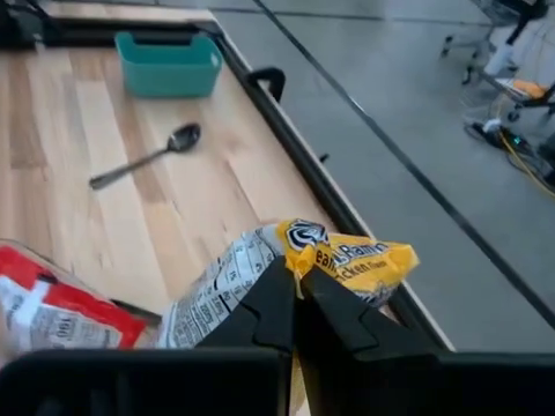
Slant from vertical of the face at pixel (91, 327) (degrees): 57
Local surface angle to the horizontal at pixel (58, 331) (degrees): 38
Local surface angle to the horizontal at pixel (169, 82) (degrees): 86
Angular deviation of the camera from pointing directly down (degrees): 45
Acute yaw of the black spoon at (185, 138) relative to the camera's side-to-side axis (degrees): 47
